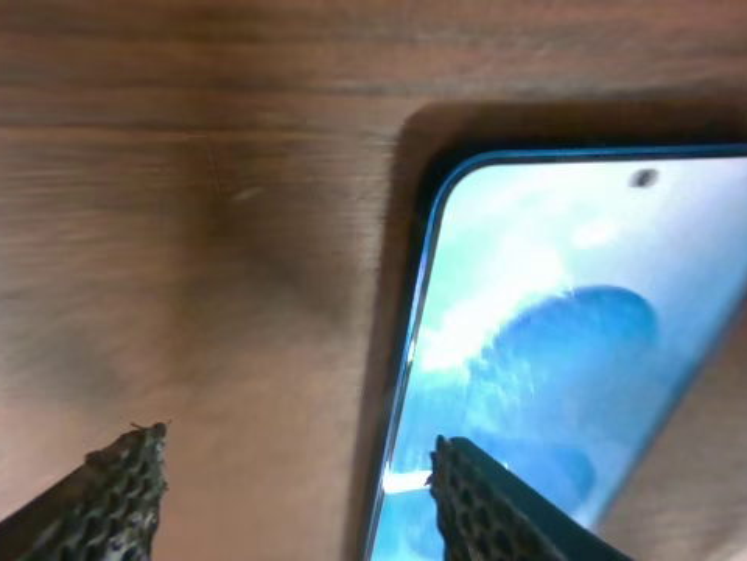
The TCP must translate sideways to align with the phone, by 5.4 cm right.
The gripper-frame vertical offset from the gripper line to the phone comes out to 3.7 cm up.
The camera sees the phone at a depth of 9.3 cm.
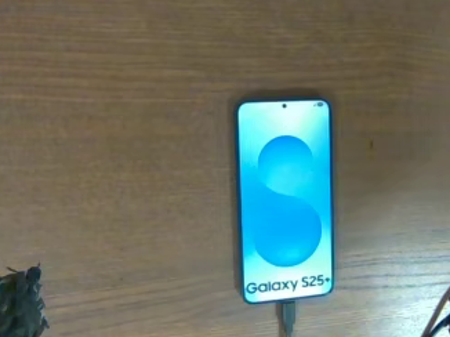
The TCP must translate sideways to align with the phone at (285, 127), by 2.2 cm right.
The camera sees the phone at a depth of 34.2 cm.
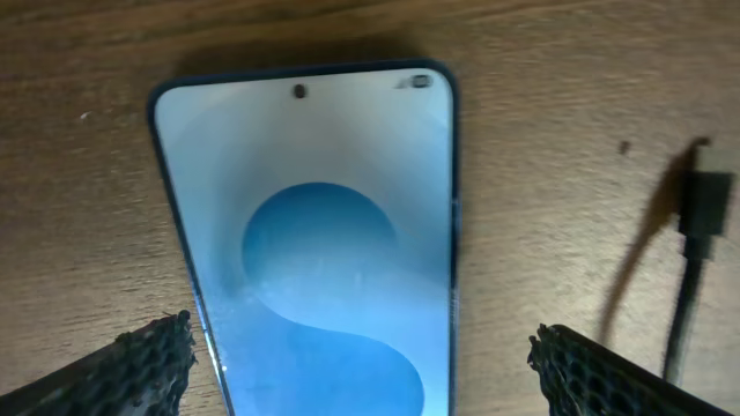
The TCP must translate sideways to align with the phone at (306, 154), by 1.5 cm left.
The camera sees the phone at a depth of 9.4 cm.
